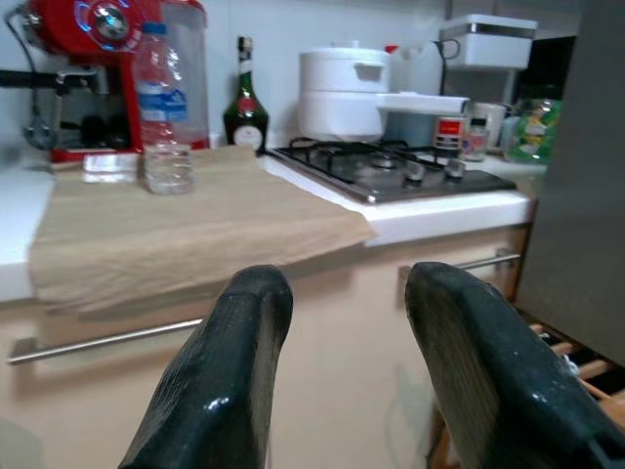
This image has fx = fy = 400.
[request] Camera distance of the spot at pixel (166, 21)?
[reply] Roughly 630 mm from the viewpoint.
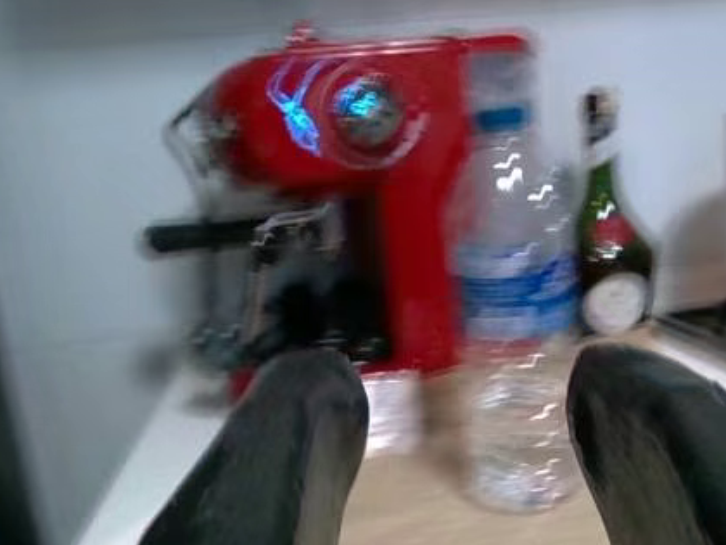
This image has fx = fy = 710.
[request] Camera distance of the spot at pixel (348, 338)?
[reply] Roughly 586 mm from the viewpoint.
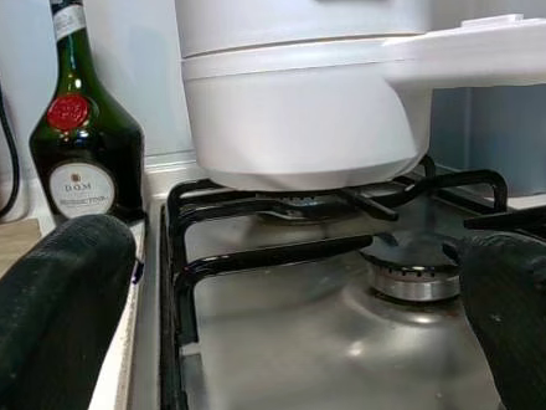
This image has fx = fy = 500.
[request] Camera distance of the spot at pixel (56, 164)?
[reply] Roughly 423 mm from the viewpoint.
